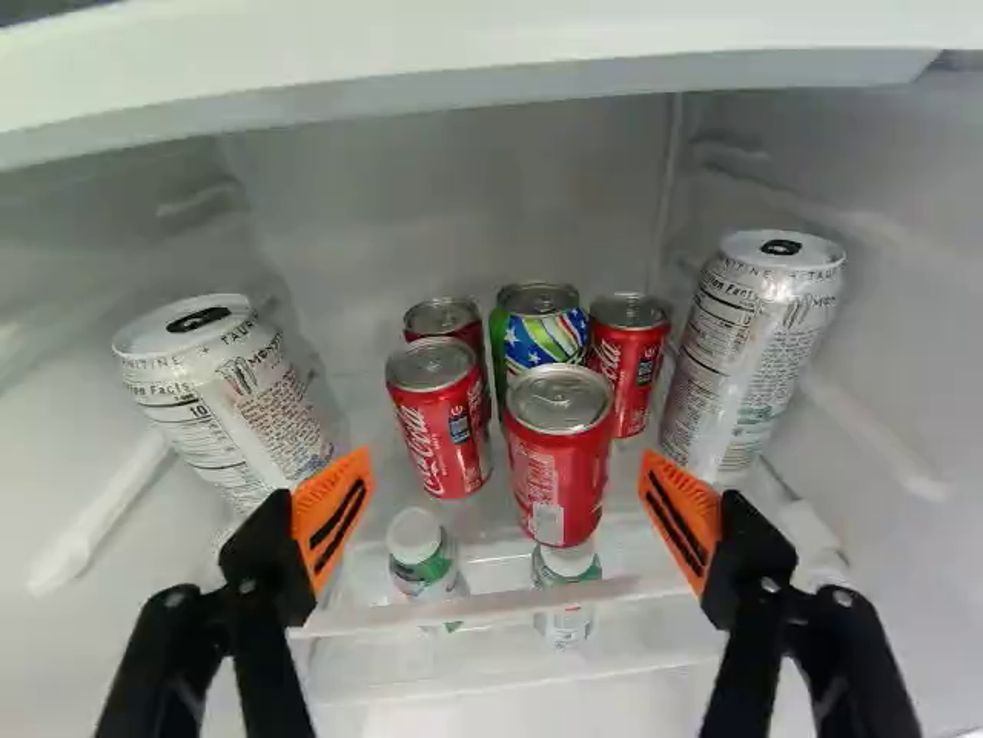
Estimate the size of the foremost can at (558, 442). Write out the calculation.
Physical span ≈ 11.2 cm
Endpoints: (558, 363), (558, 548)
Apparent span = 548 - 363 = 185 px
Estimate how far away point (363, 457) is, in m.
0.173
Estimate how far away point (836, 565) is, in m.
0.211
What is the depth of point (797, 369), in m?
0.194
